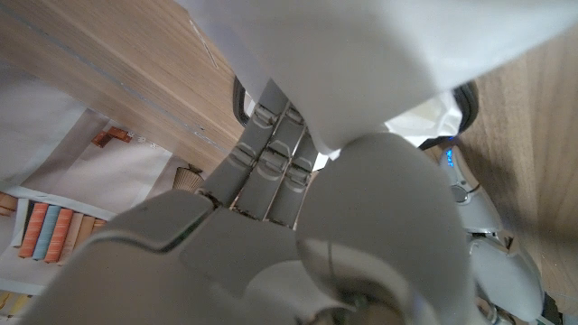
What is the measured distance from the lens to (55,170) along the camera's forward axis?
44.5cm

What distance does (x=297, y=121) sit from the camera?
9.8 centimetres

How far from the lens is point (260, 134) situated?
0.092 m

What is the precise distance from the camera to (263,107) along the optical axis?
96mm

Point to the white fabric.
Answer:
[379,54]
